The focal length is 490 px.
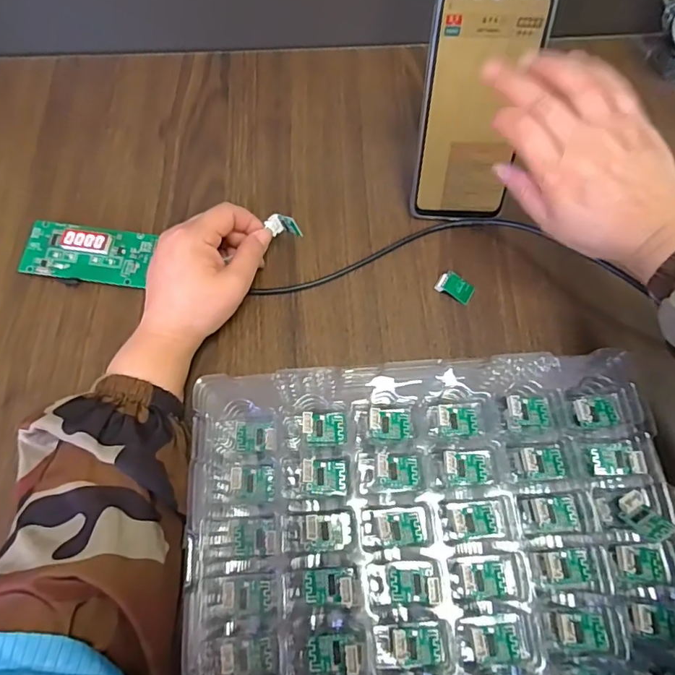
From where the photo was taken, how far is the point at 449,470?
0.974 ft

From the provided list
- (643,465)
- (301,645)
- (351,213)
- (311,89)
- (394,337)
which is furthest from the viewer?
(311,89)

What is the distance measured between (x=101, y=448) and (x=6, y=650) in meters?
0.099

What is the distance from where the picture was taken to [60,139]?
0.437 metres

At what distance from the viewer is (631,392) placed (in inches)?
12.34

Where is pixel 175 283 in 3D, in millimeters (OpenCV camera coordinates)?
(-109, -36, 324)

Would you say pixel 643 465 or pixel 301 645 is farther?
pixel 643 465

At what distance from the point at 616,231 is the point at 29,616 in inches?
14.91

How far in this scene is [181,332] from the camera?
0.324m

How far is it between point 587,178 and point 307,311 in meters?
0.207

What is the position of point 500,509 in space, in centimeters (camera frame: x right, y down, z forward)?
(9.6, 10.2, 29.6)

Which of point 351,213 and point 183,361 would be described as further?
point 351,213

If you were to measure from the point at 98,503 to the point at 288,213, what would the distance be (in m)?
0.259

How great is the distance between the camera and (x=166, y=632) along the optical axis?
0.901 ft

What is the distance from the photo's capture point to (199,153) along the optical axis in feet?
1.424

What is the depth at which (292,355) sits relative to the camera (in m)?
0.369

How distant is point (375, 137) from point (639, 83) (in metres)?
0.273

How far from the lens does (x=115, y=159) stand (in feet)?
1.416

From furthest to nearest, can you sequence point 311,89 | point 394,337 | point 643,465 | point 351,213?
point 311,89 → point 351,213 → point 394,337 → point 643,465

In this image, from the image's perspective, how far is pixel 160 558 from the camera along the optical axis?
0.930ft

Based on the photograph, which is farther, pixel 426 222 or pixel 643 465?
pixel 426 222

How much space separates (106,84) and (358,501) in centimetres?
44.5

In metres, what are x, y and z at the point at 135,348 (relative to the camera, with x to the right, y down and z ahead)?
(-0.134, 0.007, 0.322)
